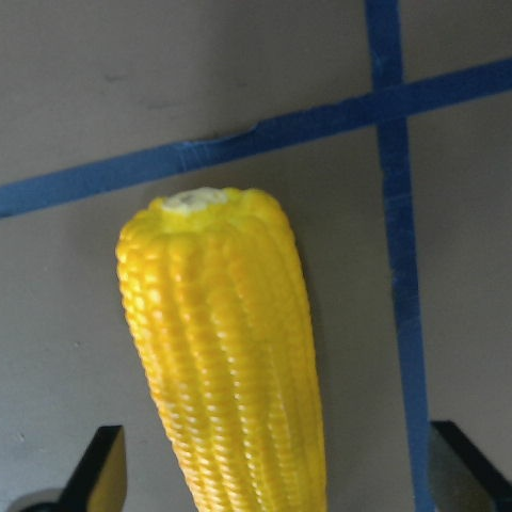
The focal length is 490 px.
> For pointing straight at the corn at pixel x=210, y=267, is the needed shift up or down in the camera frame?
Up
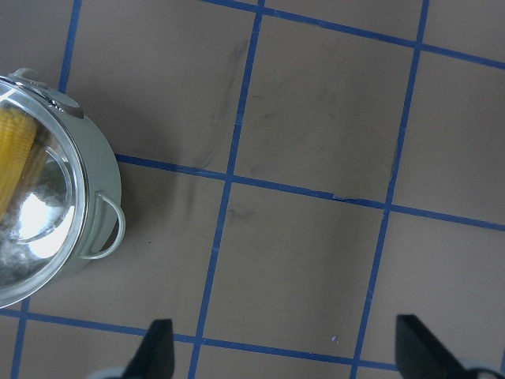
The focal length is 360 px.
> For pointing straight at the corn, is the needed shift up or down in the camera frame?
Up
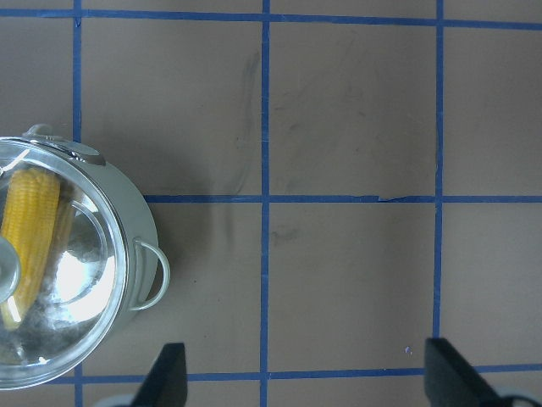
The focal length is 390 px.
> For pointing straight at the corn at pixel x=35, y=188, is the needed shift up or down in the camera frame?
Up
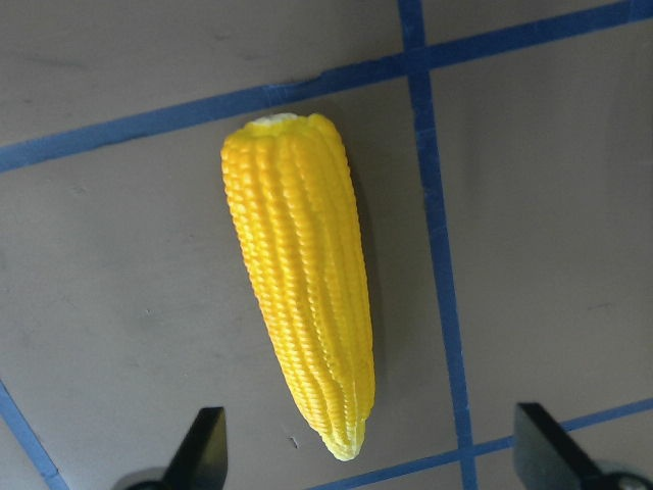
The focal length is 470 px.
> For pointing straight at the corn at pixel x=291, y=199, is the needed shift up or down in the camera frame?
Up
